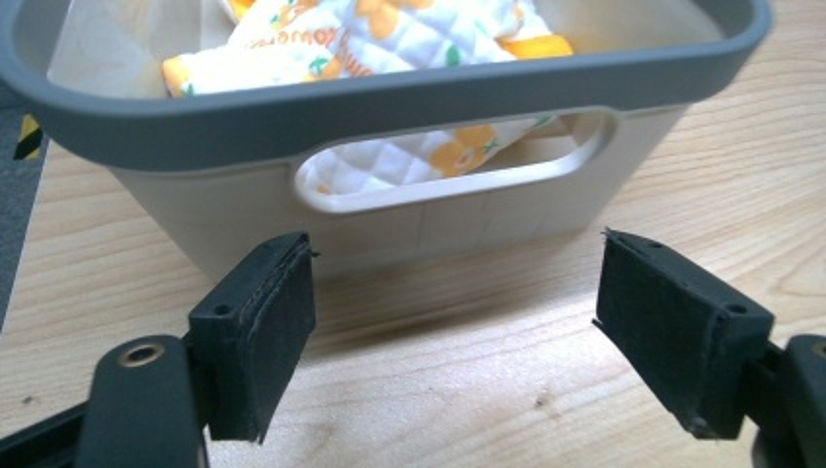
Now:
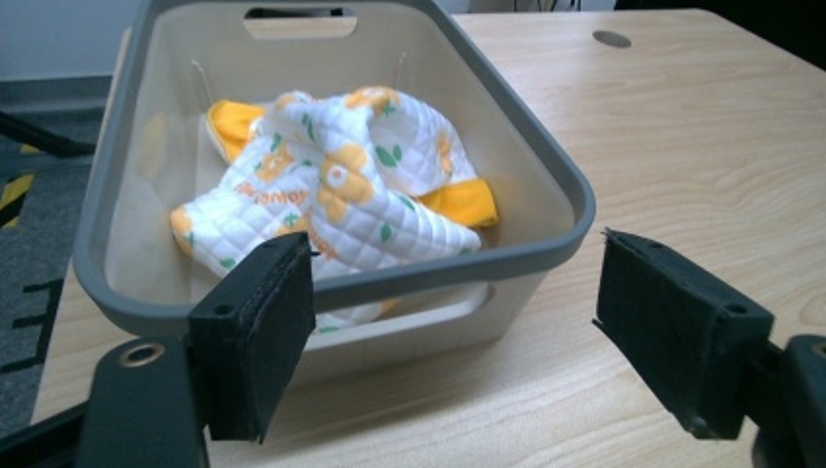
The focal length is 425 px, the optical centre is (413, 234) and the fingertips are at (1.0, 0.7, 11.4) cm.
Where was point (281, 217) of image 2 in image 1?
[305, 63]
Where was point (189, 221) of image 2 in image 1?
[188, 71]
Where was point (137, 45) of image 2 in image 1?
out of view
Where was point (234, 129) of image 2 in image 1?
out of view
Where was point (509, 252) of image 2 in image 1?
[649, 55]
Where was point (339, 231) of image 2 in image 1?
[389, 53]
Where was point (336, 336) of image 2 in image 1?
[386, 194]
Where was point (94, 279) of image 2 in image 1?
[28, 76]
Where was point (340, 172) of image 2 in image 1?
out of view
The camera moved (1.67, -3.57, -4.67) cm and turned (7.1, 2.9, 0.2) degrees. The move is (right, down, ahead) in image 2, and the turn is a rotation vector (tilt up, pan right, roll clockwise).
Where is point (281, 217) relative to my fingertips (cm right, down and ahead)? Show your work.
In image 1: (305, 63)
Lens distortion: small
With the camera's turn undone = (305, 63) rotated by (-7.1, -2.9, -0.2) degrees = (286, 120)
Parallax in y = 120 - 217 = -97 px
Pixels from centre = 120 - 234 = -114 px
Depth = (focal length × move down - pixels from centre × move ahead) / parallax = (425 × (-3.57) - (-114) × (-4.67)) / (-97) = (-1517.25 - 532.38) / (-97) = -2049.63 / (-97) = 21.1 cm
Right of the camera = (x - centre x) × depth / focal length = (281 - 413) × 21.1 / 425 = -6.6 cm
Down from the camera = (y - centre y) × depth / focal length = (217 - 234) × 21.1 / 425 = -0.8 cm
From the fingertips = (right, down, depth) - fingertips = (-6.6, -0.8, 21.1) - (1.0, 0.7, 11.4) = (-7.6, -1.5, 9.7) cm
Between the fingers? no
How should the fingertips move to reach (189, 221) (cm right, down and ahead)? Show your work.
In image 1: (188, 71)
Lens distortion: small
With the camera's turn undone = (188, 71) rotated by (-7.1, -2.9, -0.2) degrees = (169, 126)
Parallax in y = 126 - 221 = -95 px
Pixels from centre = 126 - 234 = -108 px
Depth = (focal length × move down - pixels from centre × move ahead) / parallax = (425 × (-3.57) - (-108) × (-4.67)) / (-95) = (-1517.25 - 504.36) / (-95) = -2021.61 / (-95) = 21.3 cm
Right of the camera = (x - centre x) × depth / focal length = (189 - 413) × 21.3 / 425 = -11.2 cm
Down from the camera = (y - centre y) × depth / focal length = (221 - 234) × 21.3 / 425 = -0.7 cm
From the fingertips = (right, down, depth) - fingertips = (-11.2, -0.7, 21.3) - (1.0, 0.7, 11.4) = (-12.2, -1.4, 9.9) cm
Between the fingers? no
